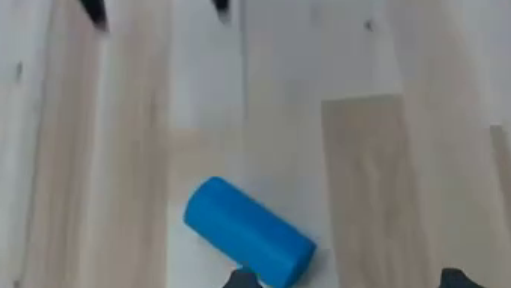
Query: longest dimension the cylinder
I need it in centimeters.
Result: Roughly 6.5 centimetres.
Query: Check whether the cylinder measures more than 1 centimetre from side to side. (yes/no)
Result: Yes.
